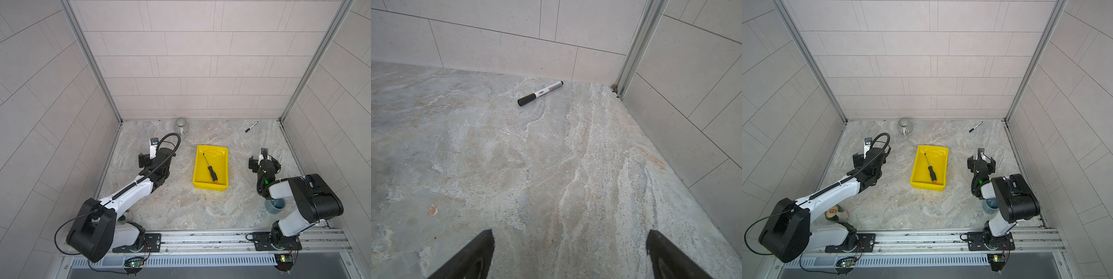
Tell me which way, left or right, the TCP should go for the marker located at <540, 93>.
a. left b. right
a

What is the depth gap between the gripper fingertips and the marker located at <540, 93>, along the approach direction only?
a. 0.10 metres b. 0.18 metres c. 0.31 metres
c

